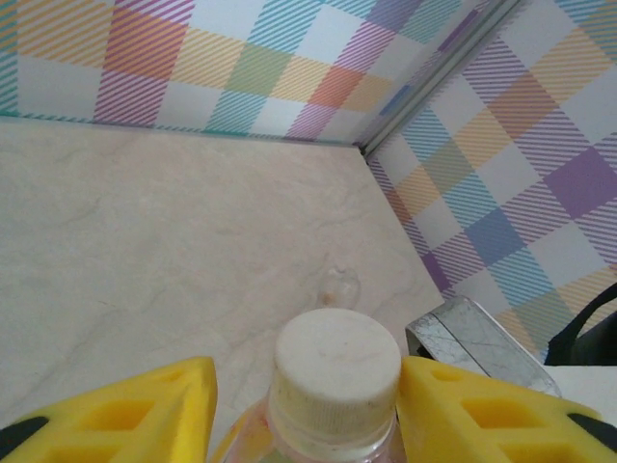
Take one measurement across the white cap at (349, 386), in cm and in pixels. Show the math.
Real size ~ 2.6 cm
Opposite edges: (274, 377), (395, 393)
Size in the image = sqrt((395 - 274)**2 + (393 - 377)**2) = 122 px
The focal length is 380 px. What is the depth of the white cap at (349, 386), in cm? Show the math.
Depth = focal length * real size / size in the image = 380 * 2.6 / 122 = 8.1 cm
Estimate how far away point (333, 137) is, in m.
0.848
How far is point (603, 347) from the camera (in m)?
0.159
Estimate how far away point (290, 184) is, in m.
0.684
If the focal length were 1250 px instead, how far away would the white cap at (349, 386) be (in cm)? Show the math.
Depth = focal length * real size / size in the image = 1250 * 2.6 / 122 = 26.6 cm
